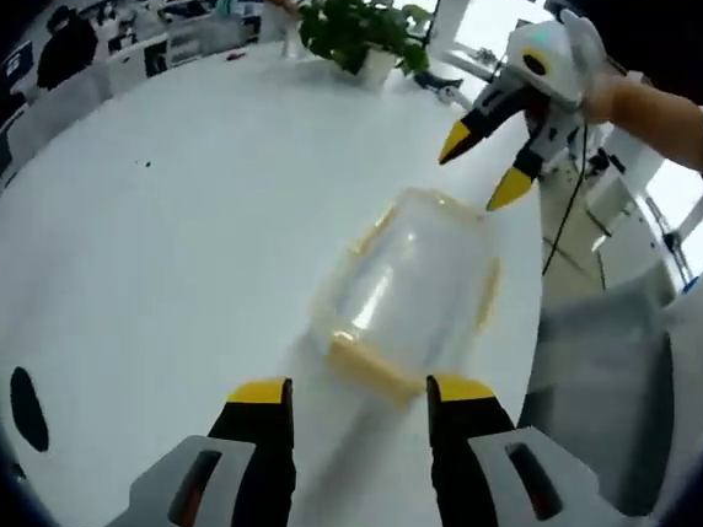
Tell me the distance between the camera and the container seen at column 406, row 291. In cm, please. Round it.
26 centimetres.

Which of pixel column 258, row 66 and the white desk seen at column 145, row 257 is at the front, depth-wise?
The white desk seen at column 145, row 257.

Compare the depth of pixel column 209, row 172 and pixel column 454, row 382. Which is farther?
Pixel column 209, row 172.

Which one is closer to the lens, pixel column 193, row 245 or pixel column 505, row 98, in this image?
Pixel column 505, row 98.

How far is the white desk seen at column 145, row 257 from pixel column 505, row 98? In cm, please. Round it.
40 centimetres.

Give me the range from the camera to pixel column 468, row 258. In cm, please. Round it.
31 centimetres.

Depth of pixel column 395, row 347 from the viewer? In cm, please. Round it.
23 centimetres.

